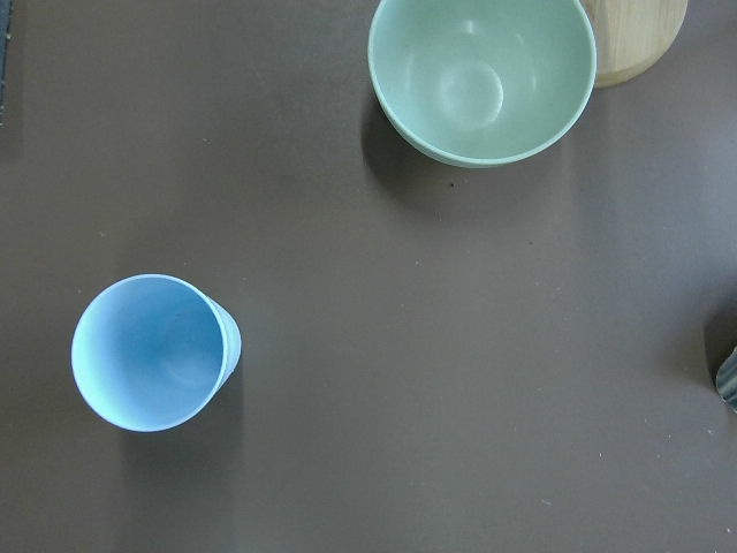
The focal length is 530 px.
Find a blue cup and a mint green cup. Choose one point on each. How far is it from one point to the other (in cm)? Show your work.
Blue cup: pixel (154, 346), depth ≈ 34.2 cm
Mint green cup: pixel (481, 81), depth ≈ 35.8 cm
Gap in the image plane ≈ 27.7 cm
Depth gap = 35.8 - 34.2 = 1.6 cm
Total distance = sqrt(gap in the image plane^2 + depth gap^2) = sqrt(27.7^2 + 1.6^2) = 27.7 cm
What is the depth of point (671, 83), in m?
0.37
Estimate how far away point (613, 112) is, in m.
0.37
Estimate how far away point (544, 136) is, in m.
0.32
